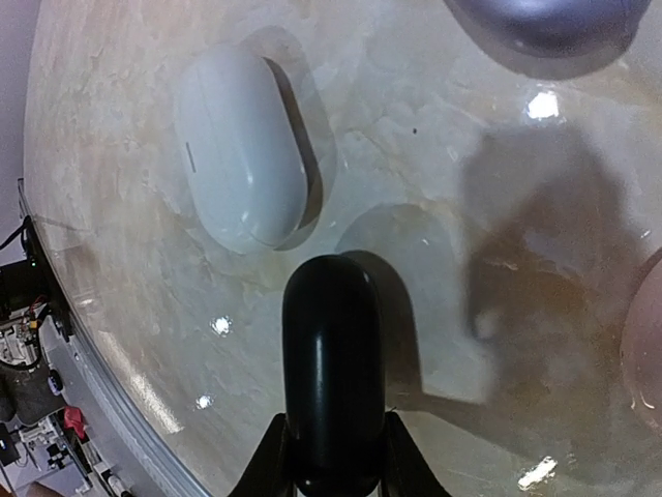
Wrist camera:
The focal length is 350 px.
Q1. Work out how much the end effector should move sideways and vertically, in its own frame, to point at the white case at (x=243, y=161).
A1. Move 1.0 inches to the left and 2.8 inches up.

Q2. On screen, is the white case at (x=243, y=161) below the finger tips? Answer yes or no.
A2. No.

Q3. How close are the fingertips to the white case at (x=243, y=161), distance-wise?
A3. Around 3.1 inches, I'd say.

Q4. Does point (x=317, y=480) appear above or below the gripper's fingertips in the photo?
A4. Point (x=317, y=480) appears below the gripper's fingertips in the photo.

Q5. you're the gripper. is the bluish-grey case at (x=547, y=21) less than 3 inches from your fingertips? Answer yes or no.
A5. no

